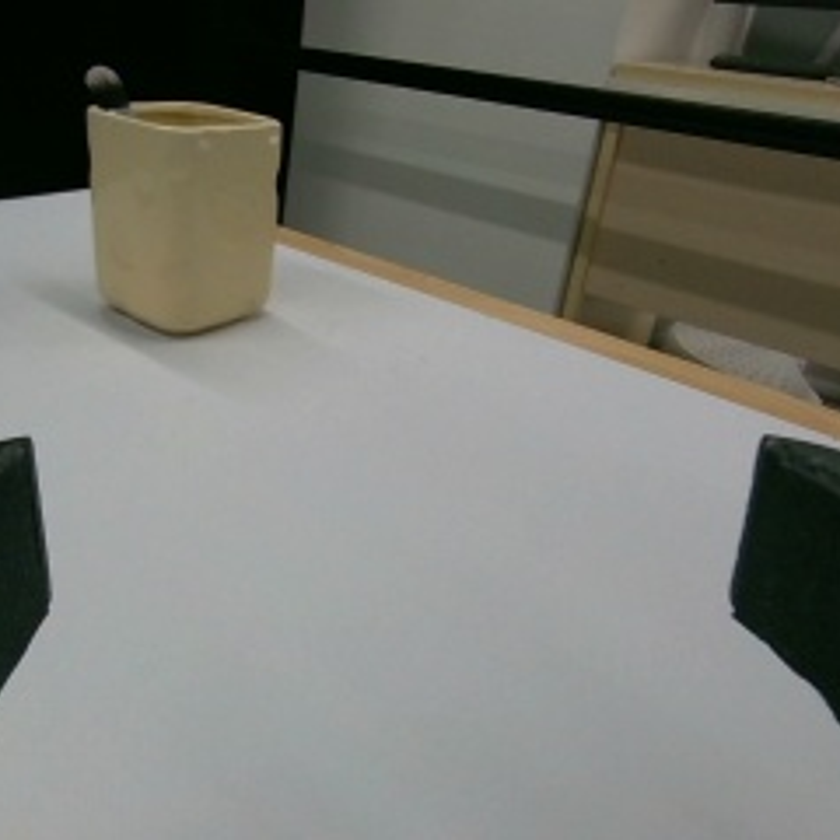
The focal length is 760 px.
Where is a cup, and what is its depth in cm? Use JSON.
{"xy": [183, 155], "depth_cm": 36.4}
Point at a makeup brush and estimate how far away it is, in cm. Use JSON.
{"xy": [106, 89], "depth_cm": 40.4}
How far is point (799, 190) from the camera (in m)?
1.237
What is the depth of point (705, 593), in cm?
26.4
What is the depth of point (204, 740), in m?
0.193
